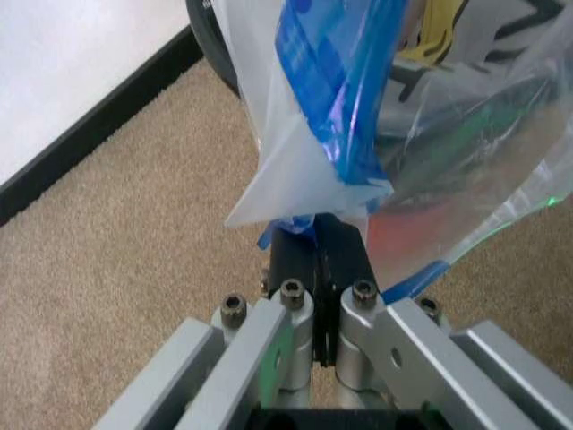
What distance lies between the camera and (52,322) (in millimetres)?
451

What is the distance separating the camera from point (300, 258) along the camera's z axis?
0.11 meters

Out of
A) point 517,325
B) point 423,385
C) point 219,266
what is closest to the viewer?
point 423,385

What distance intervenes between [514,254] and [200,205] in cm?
39.7

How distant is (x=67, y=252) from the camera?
0.48 meters

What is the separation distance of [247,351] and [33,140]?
0.58 m

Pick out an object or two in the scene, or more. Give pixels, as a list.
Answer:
- bag (483, 135)

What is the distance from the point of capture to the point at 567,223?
310mm

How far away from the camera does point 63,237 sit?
0.49 metres

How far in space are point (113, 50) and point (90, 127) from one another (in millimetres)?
117

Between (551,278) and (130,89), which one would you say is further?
(130,89)

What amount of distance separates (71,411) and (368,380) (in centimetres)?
47.7

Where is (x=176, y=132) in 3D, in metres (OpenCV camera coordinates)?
(-0.178, -0.105, 0.481)

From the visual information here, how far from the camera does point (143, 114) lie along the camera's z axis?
0.51 m

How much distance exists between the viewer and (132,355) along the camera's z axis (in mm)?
398

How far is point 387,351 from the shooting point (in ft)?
0.26

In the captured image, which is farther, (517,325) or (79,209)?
(79,209)

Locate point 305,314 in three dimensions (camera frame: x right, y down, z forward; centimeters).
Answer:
(0.7, 2.3, 8.9)
